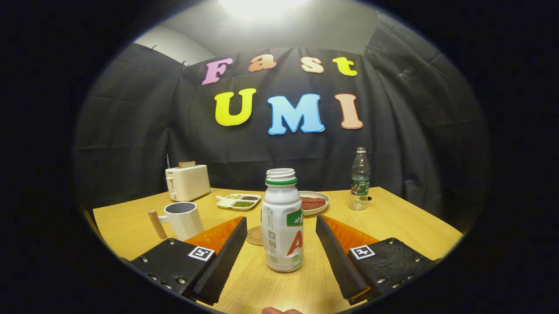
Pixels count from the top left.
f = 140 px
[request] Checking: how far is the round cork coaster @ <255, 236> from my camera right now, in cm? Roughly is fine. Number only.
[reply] 28
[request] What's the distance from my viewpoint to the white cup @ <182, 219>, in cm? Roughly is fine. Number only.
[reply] 20
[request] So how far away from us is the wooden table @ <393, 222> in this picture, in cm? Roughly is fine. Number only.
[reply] 27
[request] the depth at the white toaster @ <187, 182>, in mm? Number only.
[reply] 513
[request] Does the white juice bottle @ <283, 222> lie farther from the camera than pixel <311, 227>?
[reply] No.
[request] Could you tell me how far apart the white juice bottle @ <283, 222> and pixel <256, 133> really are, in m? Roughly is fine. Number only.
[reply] 0.78
